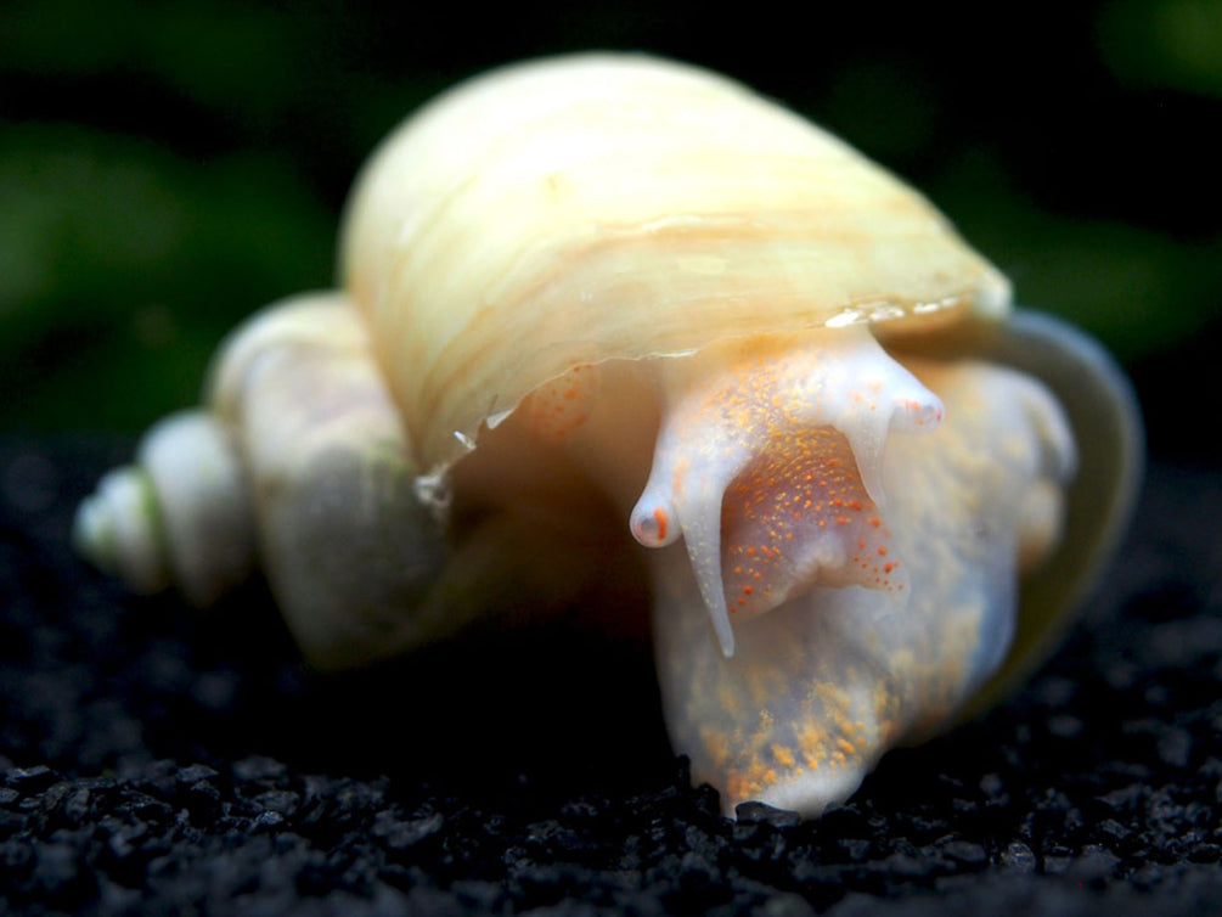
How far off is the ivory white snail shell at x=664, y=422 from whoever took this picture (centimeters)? Around 6.7 cm.
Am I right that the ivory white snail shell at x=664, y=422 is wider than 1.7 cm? Yep.
